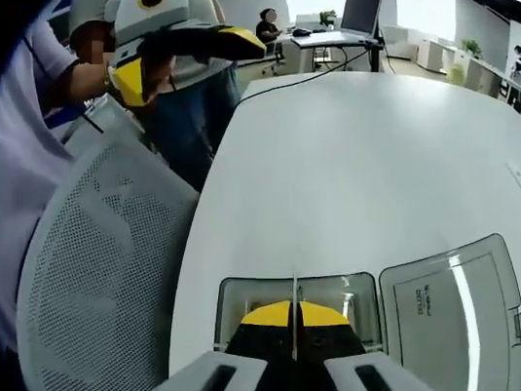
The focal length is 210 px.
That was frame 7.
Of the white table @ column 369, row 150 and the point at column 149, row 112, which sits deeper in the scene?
The point at column 149, row 112

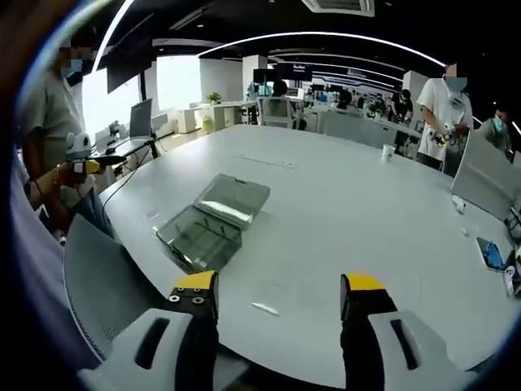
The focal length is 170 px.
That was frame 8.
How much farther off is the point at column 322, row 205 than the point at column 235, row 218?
10.0 centimetres

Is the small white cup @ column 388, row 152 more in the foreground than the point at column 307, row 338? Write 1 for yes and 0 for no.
0

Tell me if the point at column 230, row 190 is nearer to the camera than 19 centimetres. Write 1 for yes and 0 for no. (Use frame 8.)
0

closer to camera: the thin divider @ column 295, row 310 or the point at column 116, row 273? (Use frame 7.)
The thin divider @ column 295, row 310

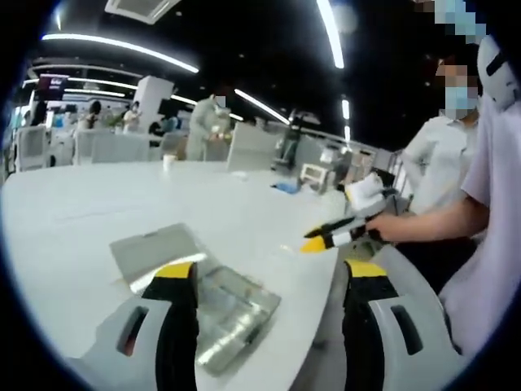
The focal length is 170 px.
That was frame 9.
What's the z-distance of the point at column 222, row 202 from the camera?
67.2 centimetres

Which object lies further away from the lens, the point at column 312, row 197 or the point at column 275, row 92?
The point at column 275, row 92

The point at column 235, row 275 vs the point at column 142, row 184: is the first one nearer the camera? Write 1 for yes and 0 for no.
1

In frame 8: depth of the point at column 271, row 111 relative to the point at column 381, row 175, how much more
141.2 centimetres

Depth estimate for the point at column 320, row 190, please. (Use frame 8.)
52.6 centimetres

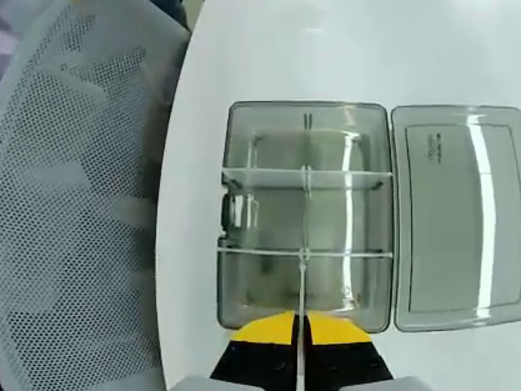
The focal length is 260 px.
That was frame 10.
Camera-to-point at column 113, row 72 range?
21.5 centimetres

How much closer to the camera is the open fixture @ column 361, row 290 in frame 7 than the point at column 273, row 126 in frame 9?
520.9 centimetres

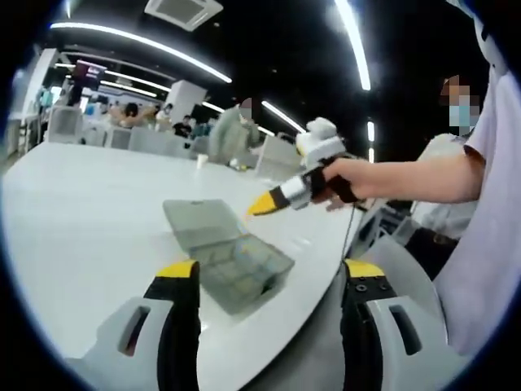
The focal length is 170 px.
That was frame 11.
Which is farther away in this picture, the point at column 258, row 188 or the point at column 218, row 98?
The point at column 218, row 98

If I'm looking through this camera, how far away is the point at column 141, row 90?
387.1 centimetres

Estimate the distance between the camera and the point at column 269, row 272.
28.7 centimetres

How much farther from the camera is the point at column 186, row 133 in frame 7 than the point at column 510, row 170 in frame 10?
41.7 centimetres

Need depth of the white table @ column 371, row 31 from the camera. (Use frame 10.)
23.3 centimetres

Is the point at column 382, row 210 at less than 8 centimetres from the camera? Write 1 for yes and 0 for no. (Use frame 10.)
0

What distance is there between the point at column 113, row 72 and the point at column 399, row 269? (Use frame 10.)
30.4 centimetres

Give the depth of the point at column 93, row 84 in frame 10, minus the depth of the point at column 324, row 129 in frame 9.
-532.1 centimetres

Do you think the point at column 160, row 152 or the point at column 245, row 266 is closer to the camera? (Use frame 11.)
The point at column 245, row 266

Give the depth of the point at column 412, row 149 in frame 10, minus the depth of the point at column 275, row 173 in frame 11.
-135.6 centimetres

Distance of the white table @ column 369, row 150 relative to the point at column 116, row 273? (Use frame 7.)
37.2 centimetres

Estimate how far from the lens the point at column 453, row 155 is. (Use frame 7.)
22.4 centimetres

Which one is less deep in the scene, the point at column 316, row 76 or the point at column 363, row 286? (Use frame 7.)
The point at column 363, row 286

